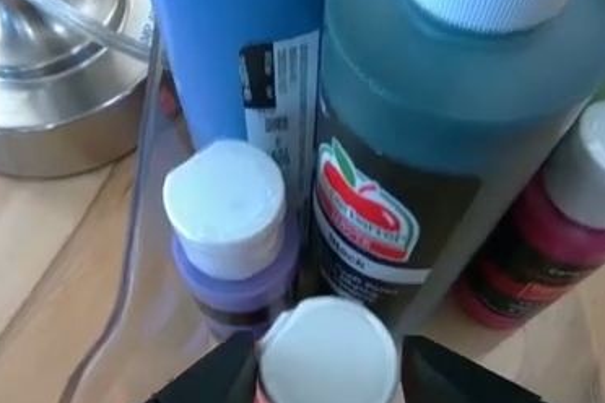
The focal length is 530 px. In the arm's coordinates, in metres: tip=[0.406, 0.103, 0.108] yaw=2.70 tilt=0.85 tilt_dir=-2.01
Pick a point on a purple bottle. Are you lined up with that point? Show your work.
Purple bottle: pixel (231, 242)
Where the gripper would land if it went straight down: (331, 355)
Gap right in the picture ≈ -0.021 m
Gap up in the picture ≈ 0.023 m
Picture right, in the arm's axes = (cos(yaw), sin(yaw)) = (cos(2.70), sin(2.70)) = (-0.904, 0.427)
Picture up, in the arm's axes = (-sin(yaw), cos(yaw)) = (-0.427, -0.904)
Move = gap right × picture right + gap up × picture up = -0.021 × (-0.904, 0.427) + 0.023 × (-0.427, -0.904) = (0.009, -0.030) m
Target = tip + move = (0.406, 0.103) + (0.009, -0.030) = (0.415, 0.073) m
Length of the move = √(0.009² + (-0.030)²) = 0.031 m
Lined up (within 0.02 m)? 0.031 ≥ 0.02, so no
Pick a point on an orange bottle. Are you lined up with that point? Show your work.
Orange bottle: pixel (319, 392)
Where the gripper would land if it went straight down: (331, 355)
Gap right in the picture ≈ -0.003 m
Gap up in the picture ≈ -0.008 m
Picture right, in the arm's axes = (cos(yaw), sin(yaw)) = (cos(2.70), sin(2.70)) = (-0.904, 0.427)
Picture up, in the arm's axes = (-sin(yaw), cos(yaw)) = (-0.427, -0.904)
Move = gap right × picture right + gap up × picture up = -0.003 × (-0.904, 0.427) + (-0.008) × (-0.427, -0.904) = (0.006, 0.006) m
Target = tip + move = (0.406, 0.103) + (0.006, 0.006) = (0.412, 0.109) m
Length of the move = √(0.006² + 0.006²) = 0.008 m
Lined up (within 0.02 m)? 0.008 < 0.02, so yes
